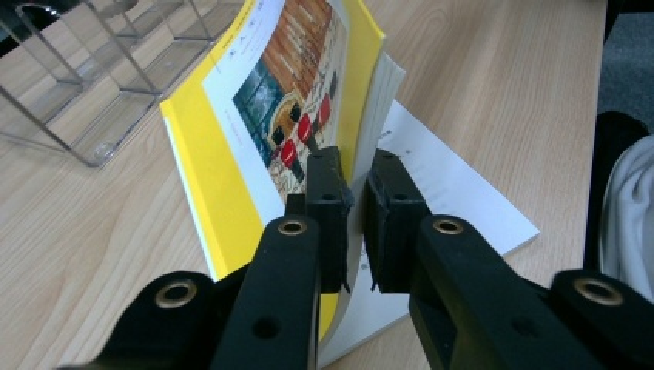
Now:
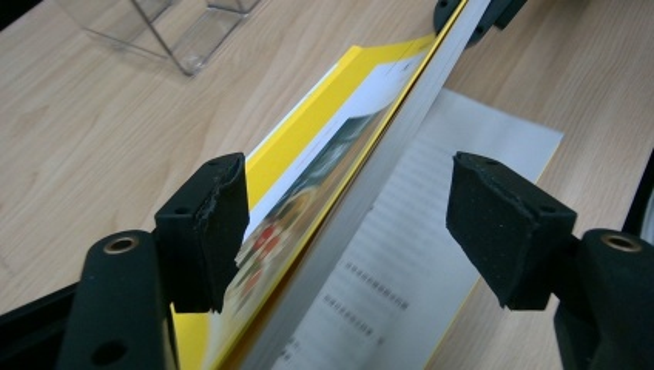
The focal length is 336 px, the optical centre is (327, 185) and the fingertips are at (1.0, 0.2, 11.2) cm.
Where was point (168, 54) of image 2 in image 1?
[68, 150]
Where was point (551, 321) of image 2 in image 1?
out of view
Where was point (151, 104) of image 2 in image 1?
[51, 204]
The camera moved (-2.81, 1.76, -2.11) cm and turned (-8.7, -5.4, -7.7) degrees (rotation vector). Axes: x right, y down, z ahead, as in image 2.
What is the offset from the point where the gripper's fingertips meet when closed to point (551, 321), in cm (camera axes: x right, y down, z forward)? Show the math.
Match in image 1: out of view, so can't triangulate
Depth by eye ~ 15.0 cm
Right of the camera ~ 10.1 cm
Down from the camera ~ 6.2 cm
Offset = (right, down, depth) - fingertips = (10.1, 6.2, 15.0) - (1.0, 0.2, 11.2) = (9.1, 6.0, 3.8) cm
Between the fingers? no
